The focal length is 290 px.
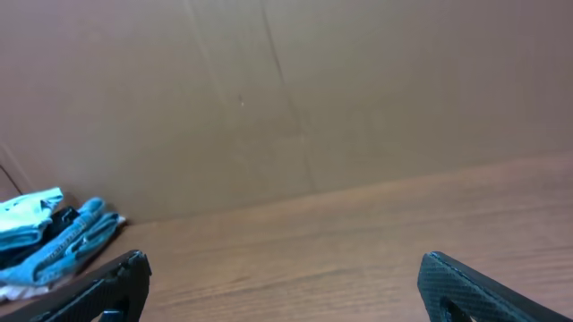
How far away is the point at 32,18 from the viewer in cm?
64.2

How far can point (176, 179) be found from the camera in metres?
0.725

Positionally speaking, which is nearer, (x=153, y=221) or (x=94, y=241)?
(x=94, y=241)

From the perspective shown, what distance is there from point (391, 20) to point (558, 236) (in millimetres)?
405

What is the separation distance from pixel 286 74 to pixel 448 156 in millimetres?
359

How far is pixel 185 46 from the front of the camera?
1.967 ft

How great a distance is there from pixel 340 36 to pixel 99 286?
1.821 ft

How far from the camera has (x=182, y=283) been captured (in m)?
0.490

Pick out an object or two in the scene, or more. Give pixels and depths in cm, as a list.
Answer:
- brown cardboard wall [286, 89]: 59.1 cm

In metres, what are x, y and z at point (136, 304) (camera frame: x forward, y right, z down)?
(0.088, -0.045, 0.044)

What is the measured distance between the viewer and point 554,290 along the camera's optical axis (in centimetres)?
29.5

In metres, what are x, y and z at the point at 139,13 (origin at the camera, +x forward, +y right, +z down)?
(0.593, -0.298, -0.301)

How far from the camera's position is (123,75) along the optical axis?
65.1 centimetres

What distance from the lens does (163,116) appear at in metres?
0.669

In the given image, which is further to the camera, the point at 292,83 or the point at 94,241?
the point at 94,241

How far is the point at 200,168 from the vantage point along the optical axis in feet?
2.294

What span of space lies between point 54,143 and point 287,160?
63.3cm

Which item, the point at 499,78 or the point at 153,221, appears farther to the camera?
the point at 153,221
